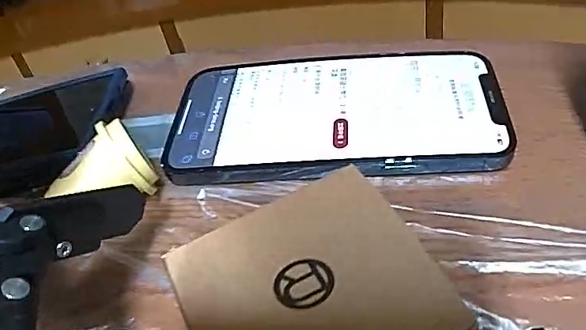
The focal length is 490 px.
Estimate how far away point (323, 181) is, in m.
0.13
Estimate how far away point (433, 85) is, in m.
0.20
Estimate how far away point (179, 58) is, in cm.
24.9
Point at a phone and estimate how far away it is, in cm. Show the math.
Location: (425, 110)
Edge pixels: (172, 124), (506, 109)
Apparent size = sqrt((506 - 172)^2 + (124 - 109)^2) = 334 px
True size ≈ 14.4 cm
Distance from the camera = focal length * true size / apparent size = 490 * 14.4 / 334 = 21.1 cm
